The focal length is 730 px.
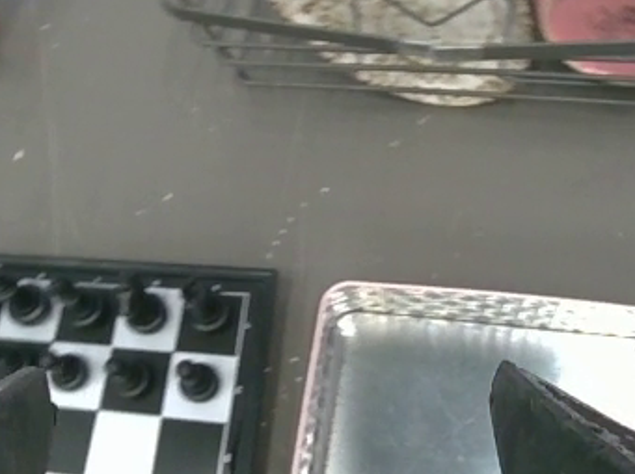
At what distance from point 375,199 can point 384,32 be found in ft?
0.312

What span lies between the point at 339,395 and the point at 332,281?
67 mm

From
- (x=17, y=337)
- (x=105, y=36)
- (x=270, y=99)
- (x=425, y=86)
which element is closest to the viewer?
(x=17, y=337)

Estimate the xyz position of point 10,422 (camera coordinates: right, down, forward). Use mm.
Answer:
(-52, 32, 120)

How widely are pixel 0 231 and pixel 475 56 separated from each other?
1.009ft

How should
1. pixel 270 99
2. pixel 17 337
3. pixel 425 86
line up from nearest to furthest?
1. pixel 17 337
2. pixel 425 86
3. pixel 270 99

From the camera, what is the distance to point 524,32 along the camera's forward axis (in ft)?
1.313

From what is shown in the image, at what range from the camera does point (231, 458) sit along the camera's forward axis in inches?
14.16

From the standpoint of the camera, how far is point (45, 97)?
50.1 centimetres

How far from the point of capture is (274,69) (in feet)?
1.595

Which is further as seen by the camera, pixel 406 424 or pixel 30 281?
pixel 30 281

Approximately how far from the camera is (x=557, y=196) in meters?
0.423

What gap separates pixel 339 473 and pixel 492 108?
236 mm

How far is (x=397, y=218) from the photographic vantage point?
1.409ft

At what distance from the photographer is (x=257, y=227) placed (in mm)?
438

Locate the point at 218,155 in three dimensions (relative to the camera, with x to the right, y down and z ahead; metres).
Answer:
(-0.062, -0.051, 0.463)

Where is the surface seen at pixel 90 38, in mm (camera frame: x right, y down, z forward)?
(-161, -141, 519)

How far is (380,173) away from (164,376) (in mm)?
174

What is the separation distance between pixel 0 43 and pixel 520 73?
36.4cm

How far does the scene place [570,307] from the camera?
1.176 feet

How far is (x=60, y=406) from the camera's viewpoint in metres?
0.382

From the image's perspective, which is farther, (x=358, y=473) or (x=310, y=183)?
(x=310, y=183)

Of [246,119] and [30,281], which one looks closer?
[30,281]
